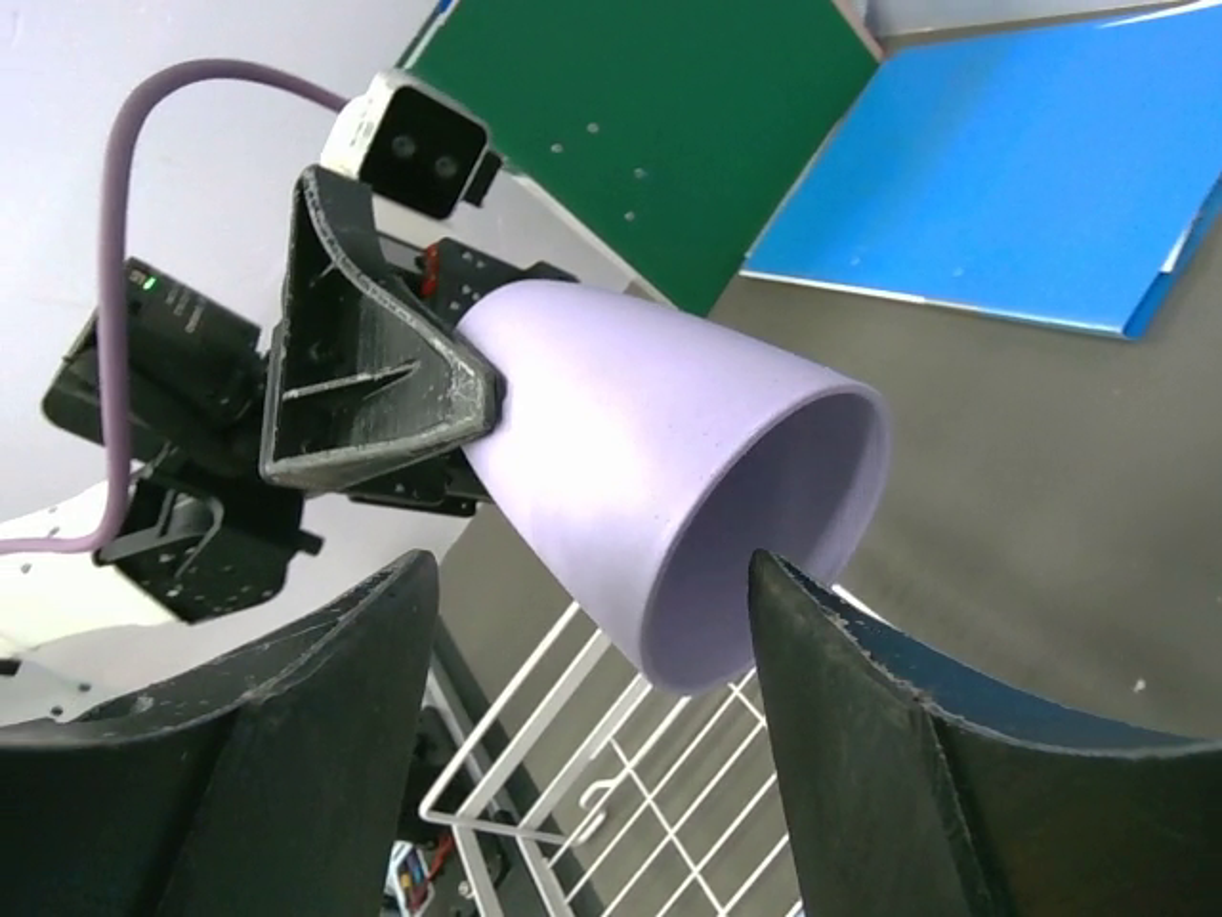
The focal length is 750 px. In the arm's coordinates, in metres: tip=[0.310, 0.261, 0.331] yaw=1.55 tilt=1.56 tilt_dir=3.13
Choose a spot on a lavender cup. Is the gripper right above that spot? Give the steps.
Lavender cup: pixel (650, 459)
Spot straight below the gripper: (592, 566)
Error right in the picture ≈ 0.024 m
Error up in the picture ≈ 0.007 m
Picture right, in the arm's axes = (cos(yaw), sin(yaw)) = (cos(1.55), sin(1.55)) = (0.021, 1.000)
Picture up, in the arm's axes = (-sin(yaw), cos(yaw)) = (-1.000, 0.021)
Move = error right × picture right + error up × picture up = 0.024 × (0.021, 1.000) + 0.007 × (-1.000, 0.021) = (-0.006, 0.024) m
Goal = tip + move = (0.310, 0.261) + (-0.006, 0.024) = (0.304, 0.285) m
Distance to move = √((-0.006)² + 0.024²) = 0.025 m
Lined up (within 0.02 m)? 0.025 ≥ 0.02, so no
